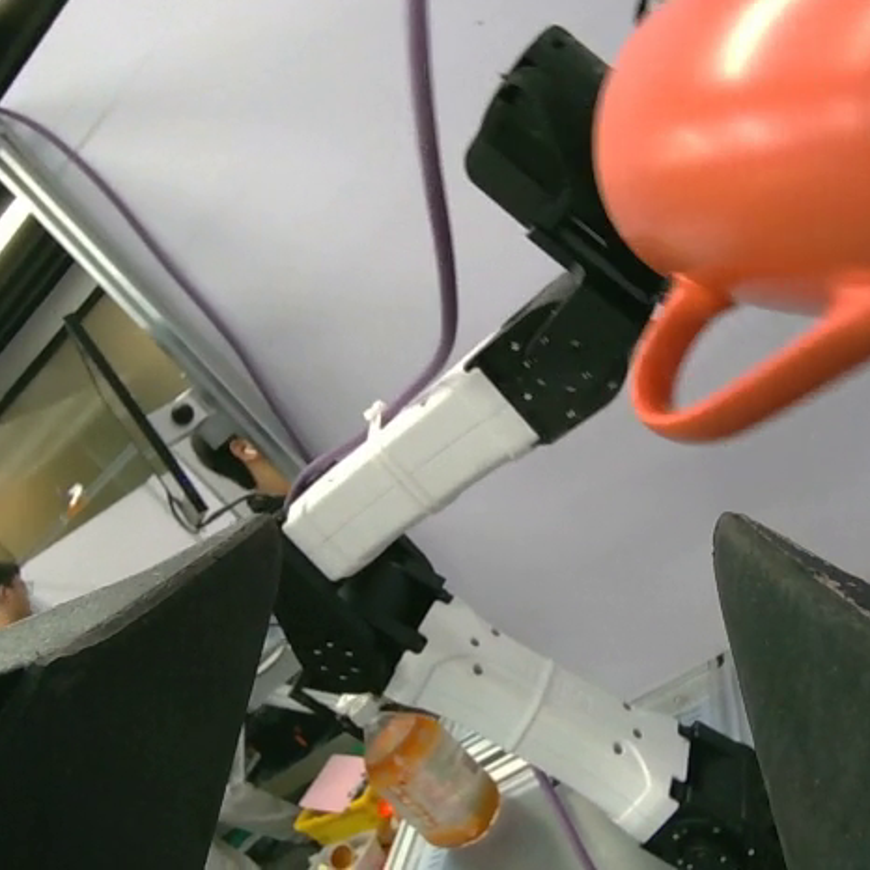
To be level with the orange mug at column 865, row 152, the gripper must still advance 16 millimeters.
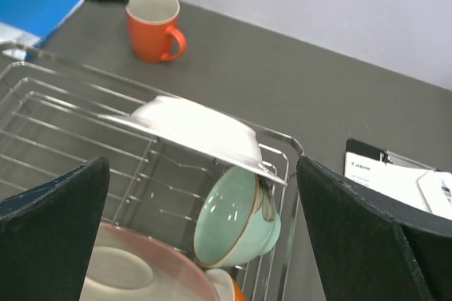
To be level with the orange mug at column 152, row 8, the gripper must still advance 386 millimeters.
